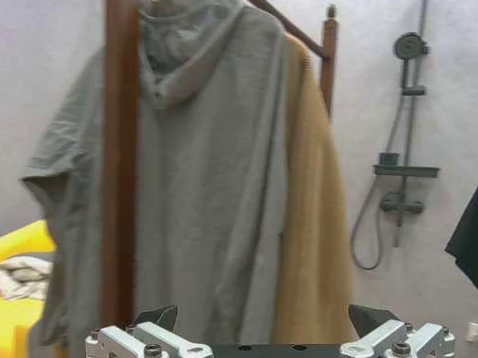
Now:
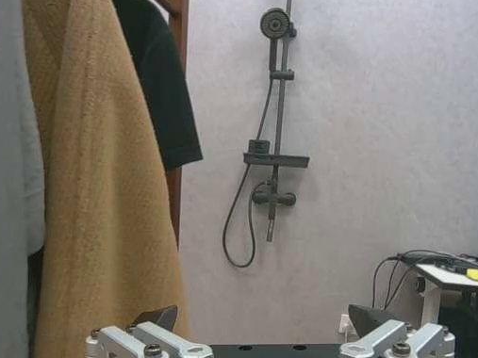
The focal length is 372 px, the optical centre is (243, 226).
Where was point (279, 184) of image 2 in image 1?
[408, 193]
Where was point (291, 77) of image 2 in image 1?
[423, 93]
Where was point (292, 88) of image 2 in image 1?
[423, 102]
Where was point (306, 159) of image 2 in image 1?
[435, 170]
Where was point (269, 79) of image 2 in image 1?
[400, 96]
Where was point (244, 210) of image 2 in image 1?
[372, 217]
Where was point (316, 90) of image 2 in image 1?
[448, 103]
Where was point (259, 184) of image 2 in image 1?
[387, 193]
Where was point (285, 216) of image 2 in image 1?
[412, 223]
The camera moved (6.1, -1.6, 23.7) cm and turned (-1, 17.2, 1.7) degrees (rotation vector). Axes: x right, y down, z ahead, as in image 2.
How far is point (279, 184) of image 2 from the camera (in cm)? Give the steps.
In image 1: (408, 193)
Lens distortion: small
With the camera's turn undone = (408, 193) rotated by (1, -17.2, -1.7) degrees = (286, 186)
Disparity in x = 286 - 279 = 7 px, too small to triangulate
Depth ≈ 168.0 cm
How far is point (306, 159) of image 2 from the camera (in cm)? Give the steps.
In image 1: (435, 170)
Lens distortion: small
With the camera's turn undone = (435, 170) rotated by (1, -17.2, -1.7) degrees = (308, 165)
Disparity in y = 165 - 159 = 6 px, too small to triangulate
Depth ≈ 156.5 cm
